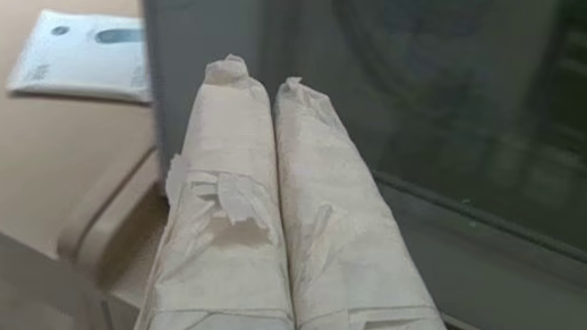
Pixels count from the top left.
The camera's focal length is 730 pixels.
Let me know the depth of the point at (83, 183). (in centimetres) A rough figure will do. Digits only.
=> 49
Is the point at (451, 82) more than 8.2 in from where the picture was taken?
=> yes
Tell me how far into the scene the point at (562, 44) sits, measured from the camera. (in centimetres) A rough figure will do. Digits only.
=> 27
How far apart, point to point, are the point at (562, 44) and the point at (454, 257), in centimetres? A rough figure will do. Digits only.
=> 14
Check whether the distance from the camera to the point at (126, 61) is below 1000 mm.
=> yes
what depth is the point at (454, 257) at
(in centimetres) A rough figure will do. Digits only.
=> 37
